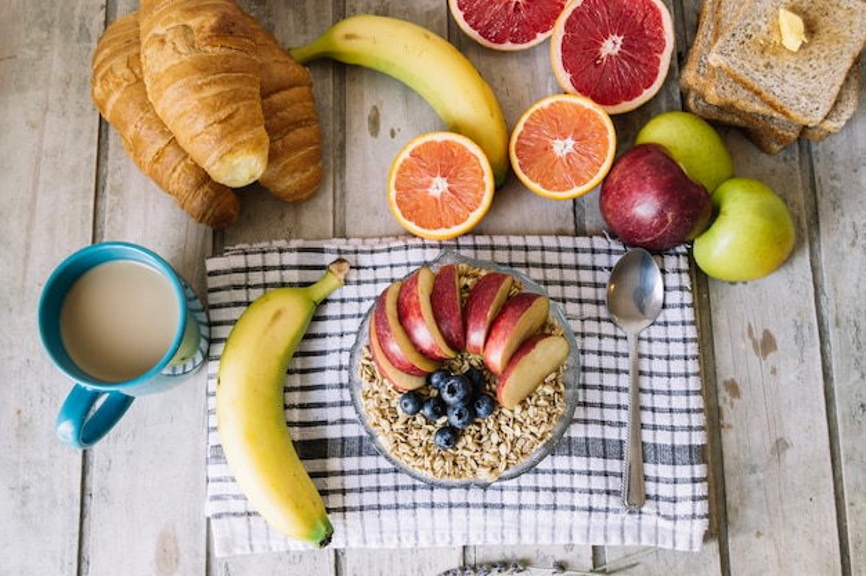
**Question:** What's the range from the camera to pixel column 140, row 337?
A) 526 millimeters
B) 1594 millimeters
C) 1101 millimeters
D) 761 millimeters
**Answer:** D

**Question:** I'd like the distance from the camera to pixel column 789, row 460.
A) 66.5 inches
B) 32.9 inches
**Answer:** B

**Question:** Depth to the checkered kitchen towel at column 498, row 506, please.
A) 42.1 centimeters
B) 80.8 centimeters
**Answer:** B

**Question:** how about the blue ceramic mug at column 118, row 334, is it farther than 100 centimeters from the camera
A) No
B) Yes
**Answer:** A

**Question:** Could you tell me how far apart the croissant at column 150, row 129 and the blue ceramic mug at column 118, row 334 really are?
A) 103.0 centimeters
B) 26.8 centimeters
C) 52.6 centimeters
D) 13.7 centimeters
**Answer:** D

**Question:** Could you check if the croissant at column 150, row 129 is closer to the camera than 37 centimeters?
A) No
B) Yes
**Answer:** A

